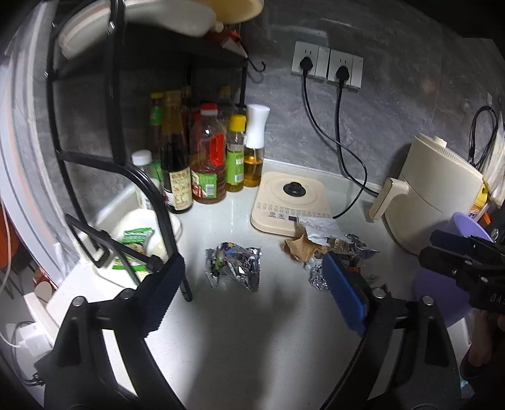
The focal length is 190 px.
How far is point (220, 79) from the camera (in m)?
0.422
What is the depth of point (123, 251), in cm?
21.9
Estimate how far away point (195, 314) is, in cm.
22.9
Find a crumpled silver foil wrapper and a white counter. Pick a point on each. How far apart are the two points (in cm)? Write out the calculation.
Crumpled silver foil wrapper: pixel (233, 268), depth ≈ 26.1 cm
White counter: pixel (252, 331), depth ≈ 21.8 cm
Offset across the image ≈ 8.4 cm
Depth offset = 26.1 − 21.8 = 4.3 cm
Total distance = √(offset across the image² + depth offset²) = √(8.4² + 4.3²) = 9.4 cm
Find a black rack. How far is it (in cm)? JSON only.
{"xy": [115, 126], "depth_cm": 11.4}
